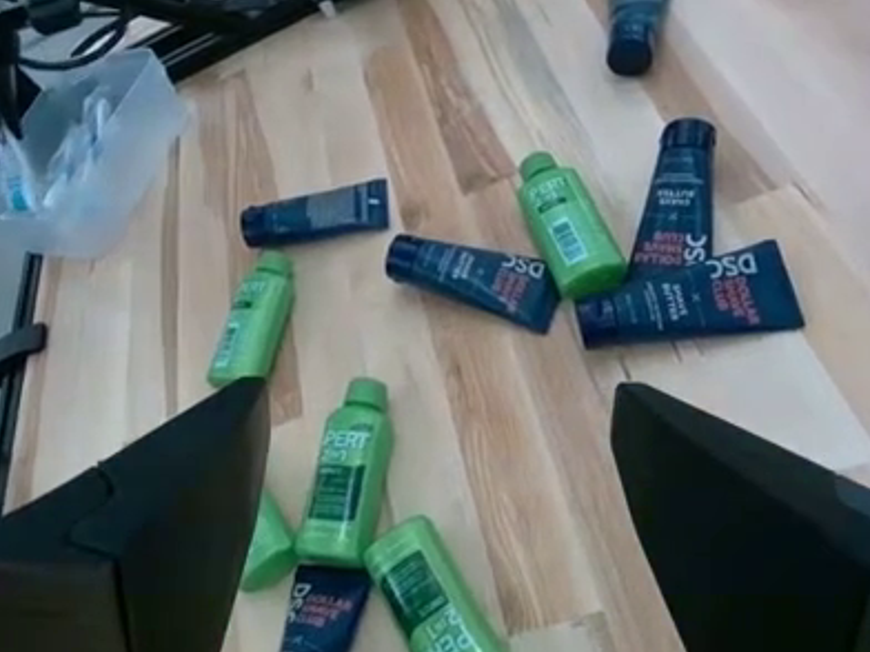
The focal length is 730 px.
> Which half, top or bottom, does the green bottle at (x=567, y=227) occupy after the frame is given a three-quarter turn clockwise?
top
> Would taping a card over the left half of the image leave the green bottle at (x=567, y=227) mostly uncovered?
yes
